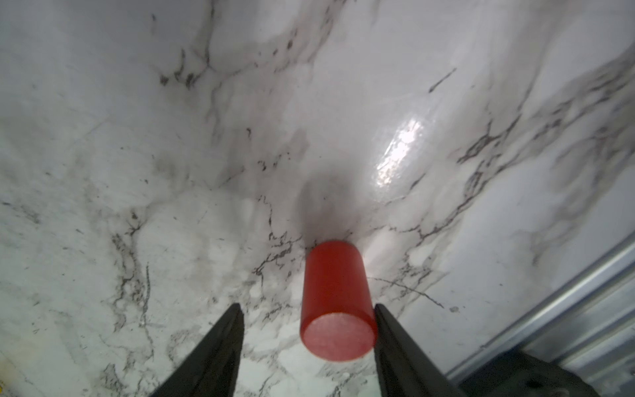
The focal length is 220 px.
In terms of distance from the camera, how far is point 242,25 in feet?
0.247

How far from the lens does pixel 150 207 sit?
10.7cm

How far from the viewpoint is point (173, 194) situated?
10.4 centimetres

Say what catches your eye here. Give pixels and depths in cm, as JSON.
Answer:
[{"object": "red cylinder", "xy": [336, 302], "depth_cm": 8.1}]

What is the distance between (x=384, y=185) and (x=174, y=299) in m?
0.135

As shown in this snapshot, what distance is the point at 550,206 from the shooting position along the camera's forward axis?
0.318ft

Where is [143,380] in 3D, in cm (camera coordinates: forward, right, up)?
(17.4, -13.0, -13.9)

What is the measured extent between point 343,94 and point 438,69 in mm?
34

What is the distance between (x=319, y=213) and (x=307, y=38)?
0.066m

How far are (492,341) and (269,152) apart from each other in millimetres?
168

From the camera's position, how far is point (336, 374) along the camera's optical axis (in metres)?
0.156

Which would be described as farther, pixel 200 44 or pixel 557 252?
pixel 557 252

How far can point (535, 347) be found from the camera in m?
0.133

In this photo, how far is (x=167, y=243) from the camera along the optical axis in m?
0.116

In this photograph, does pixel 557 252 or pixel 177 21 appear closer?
pixel 177 21

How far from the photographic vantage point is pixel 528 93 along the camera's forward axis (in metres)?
0.079

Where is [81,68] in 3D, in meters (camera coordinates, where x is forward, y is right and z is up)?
(0.084, -0.086, 0.043)
